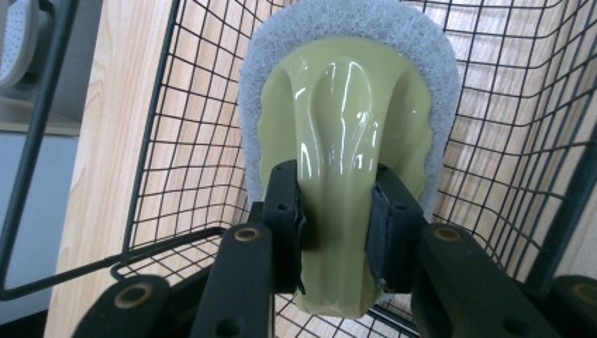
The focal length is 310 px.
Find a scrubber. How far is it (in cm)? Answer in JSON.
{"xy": [351, 83], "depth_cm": 8.2}
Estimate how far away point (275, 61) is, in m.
0.097
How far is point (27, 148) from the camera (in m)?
0.090
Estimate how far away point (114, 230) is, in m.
0.270
